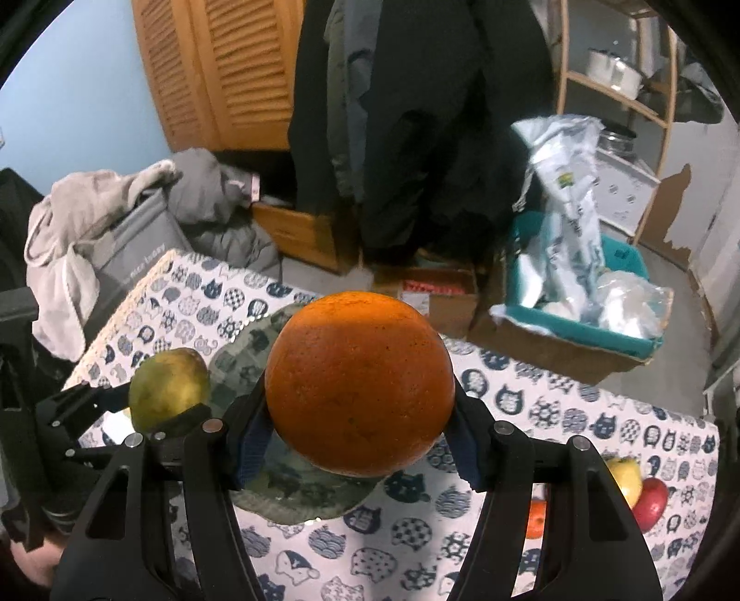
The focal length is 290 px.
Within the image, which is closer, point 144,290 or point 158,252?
point 144,290

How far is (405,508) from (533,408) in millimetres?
181

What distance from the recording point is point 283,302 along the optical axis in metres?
0.392

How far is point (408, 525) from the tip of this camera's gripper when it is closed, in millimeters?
195

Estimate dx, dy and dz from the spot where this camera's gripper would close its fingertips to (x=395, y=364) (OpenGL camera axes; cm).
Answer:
(1.0, 1.7, 4.7)

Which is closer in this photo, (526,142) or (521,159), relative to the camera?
(526,142)

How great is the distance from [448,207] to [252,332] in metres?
0.429

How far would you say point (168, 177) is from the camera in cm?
57.7

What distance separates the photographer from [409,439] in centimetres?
8.0

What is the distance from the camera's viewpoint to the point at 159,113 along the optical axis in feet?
2.370

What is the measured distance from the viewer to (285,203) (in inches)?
35.11

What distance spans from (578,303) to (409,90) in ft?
1.462

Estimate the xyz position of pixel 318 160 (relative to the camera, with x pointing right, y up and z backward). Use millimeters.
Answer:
(-79, 278, -523)

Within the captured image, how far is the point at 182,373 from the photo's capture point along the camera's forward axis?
15.9 centimetres

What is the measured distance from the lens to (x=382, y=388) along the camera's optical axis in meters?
0.080

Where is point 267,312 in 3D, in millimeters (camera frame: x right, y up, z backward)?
(-127, -18, -388)

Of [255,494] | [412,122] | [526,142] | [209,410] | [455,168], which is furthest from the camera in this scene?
[455,168]

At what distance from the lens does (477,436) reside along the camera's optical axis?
7.2 cm

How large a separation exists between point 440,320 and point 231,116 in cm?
80.2

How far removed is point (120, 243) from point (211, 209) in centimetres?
32.5

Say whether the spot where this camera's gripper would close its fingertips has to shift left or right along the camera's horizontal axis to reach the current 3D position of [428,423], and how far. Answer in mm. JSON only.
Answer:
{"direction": "right", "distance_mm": 21}

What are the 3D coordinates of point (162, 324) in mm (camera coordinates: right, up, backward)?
(-332, -44, -404)

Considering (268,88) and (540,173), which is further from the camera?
(268,88)

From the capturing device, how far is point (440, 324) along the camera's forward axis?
70.5 cm

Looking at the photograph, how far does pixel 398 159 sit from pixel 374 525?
47.9cm

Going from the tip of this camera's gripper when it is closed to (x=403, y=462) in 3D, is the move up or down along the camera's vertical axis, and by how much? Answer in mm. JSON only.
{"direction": "down", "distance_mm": 17}

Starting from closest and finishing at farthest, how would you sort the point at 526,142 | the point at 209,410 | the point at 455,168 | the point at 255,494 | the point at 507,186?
the point at 209,410, the point at 255,494, the point at 526,142, the point at 507,186, the point at 455,168
